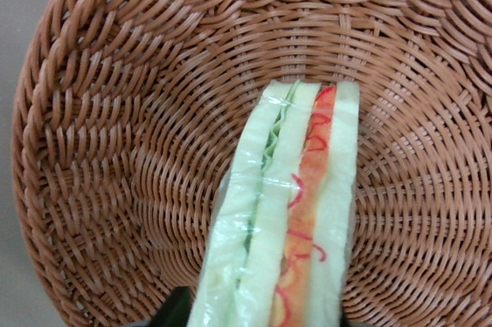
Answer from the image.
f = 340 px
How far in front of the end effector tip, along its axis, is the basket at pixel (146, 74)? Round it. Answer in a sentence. Along where the gripper points, the separation between its tips and the basket at pixel (146, 74) is 4 cm.
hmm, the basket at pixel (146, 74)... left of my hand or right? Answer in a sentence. Aligning the TCP with the basket at pixel (146, 74) requires a shift to the left.
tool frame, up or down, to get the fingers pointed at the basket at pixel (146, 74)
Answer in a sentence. For pointing at the basket at pixel (146, 74), the required vertical shift in gripper coordinates is up.
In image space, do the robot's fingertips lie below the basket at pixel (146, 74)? Yes.
